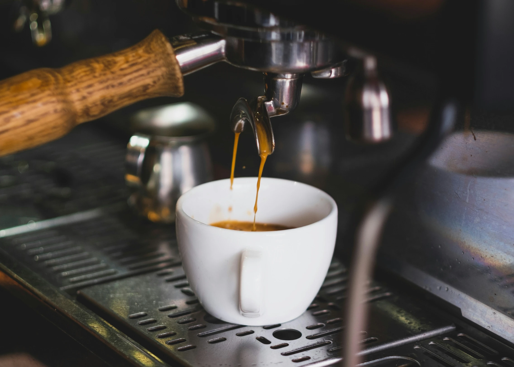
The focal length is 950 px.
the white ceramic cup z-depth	50.5 centimetres
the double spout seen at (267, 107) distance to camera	51.2 centimetres
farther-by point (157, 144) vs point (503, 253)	15.6 centimetres
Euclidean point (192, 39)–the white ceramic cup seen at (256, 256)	12.0 centimetres
